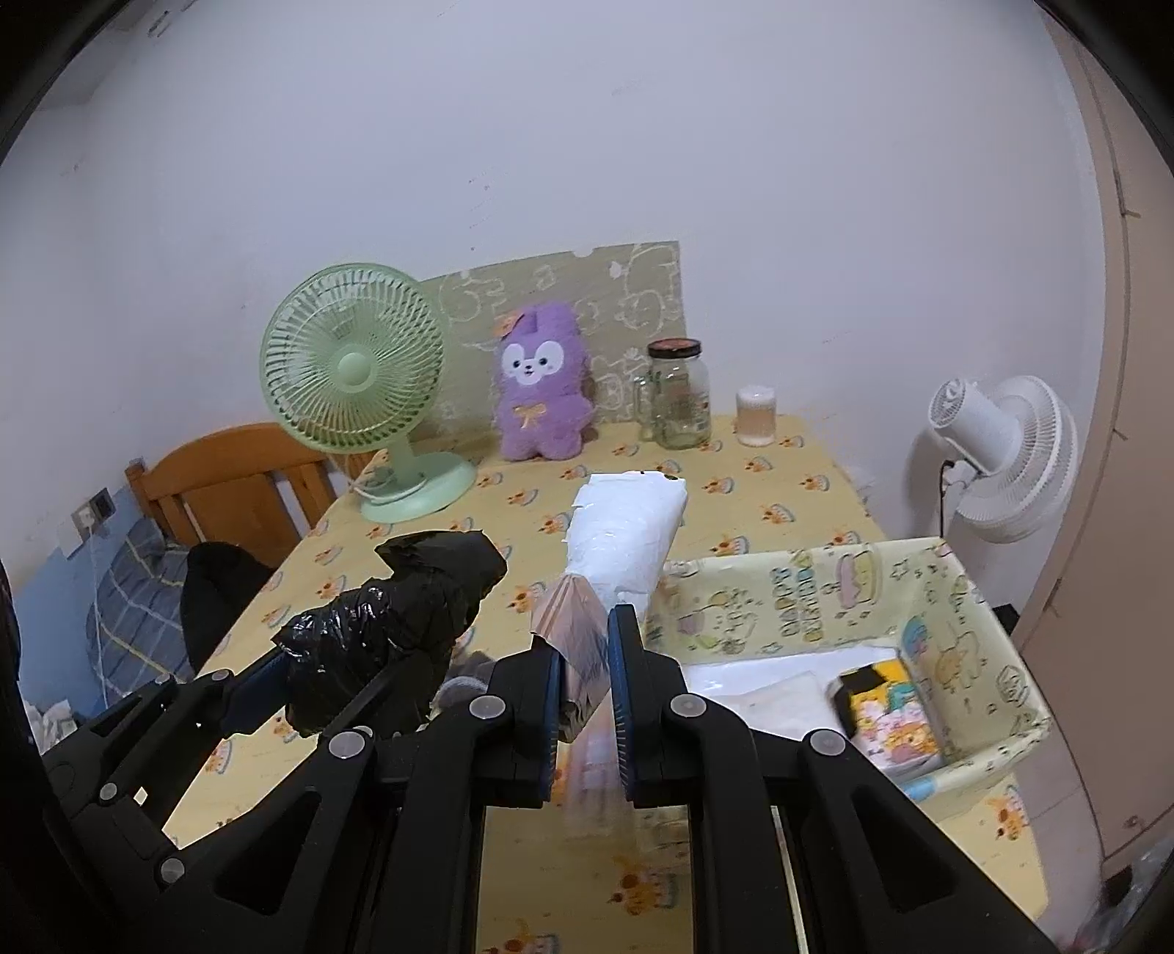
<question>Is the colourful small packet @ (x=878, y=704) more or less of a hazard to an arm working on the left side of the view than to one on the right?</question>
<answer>less</answer>
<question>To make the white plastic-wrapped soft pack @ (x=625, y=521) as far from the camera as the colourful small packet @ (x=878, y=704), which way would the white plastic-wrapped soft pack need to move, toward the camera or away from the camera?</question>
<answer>away from the camera</answer>
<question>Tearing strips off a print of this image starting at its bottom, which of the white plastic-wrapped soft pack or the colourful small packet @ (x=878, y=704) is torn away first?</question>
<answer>the colourful small packet</answer>
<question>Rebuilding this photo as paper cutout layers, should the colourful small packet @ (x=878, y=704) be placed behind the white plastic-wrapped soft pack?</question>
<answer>yes</answer>
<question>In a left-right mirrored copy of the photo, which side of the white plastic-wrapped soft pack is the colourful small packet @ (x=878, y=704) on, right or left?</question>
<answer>left</answer>
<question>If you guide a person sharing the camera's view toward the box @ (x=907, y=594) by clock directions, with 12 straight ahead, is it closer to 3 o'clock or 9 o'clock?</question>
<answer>3 o'clock</answer>
